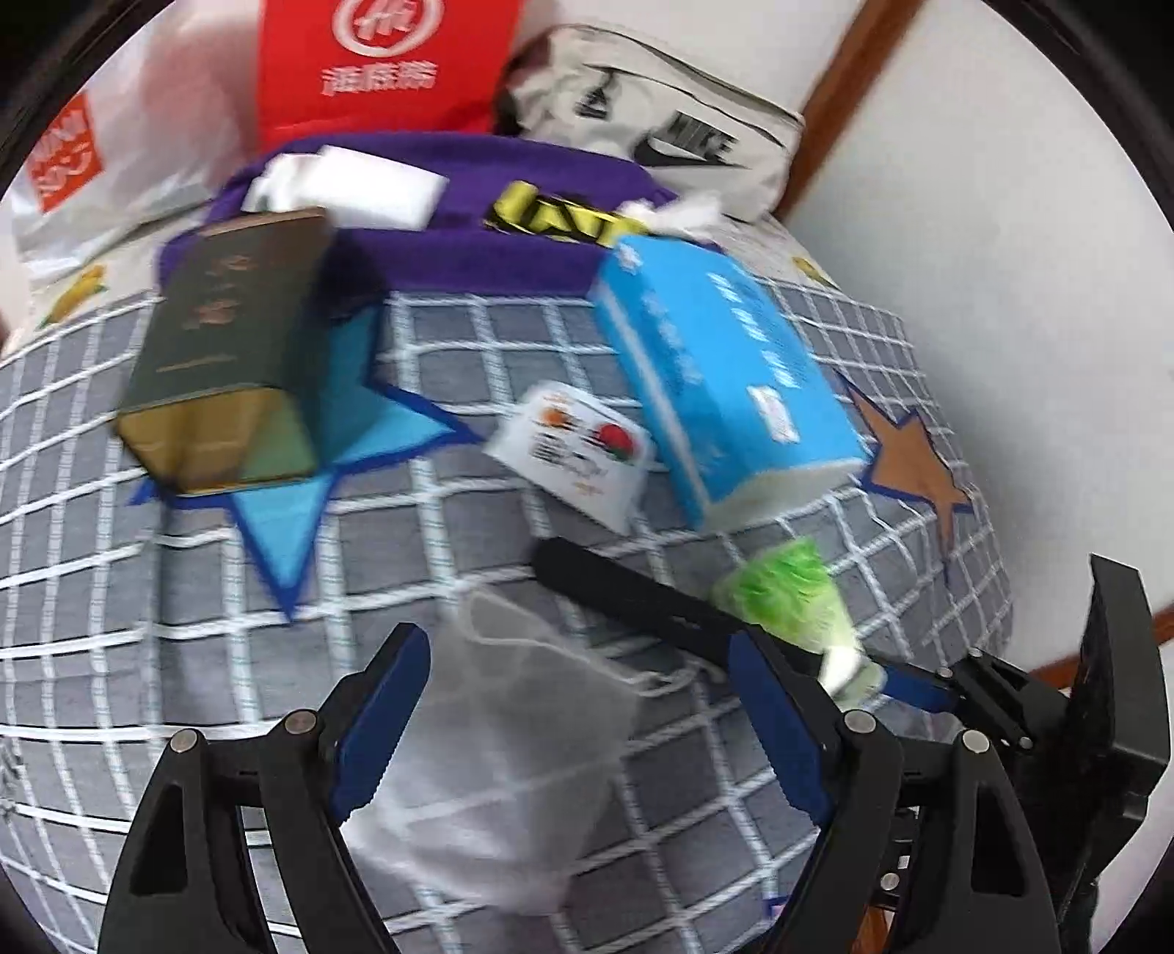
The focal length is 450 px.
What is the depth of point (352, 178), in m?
0.18
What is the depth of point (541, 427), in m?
0.20
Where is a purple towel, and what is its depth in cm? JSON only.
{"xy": [439, 249], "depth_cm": 20.0}
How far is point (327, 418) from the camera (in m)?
0.17
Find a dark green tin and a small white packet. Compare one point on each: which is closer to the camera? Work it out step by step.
Dark green tin: at (227, 352), depth ≈ 10.8 cm
Small white packet: at (573, 448), depth ≈ 20.0 cm
Comparison: 10.8 < 20.0
Answer: dark green tin
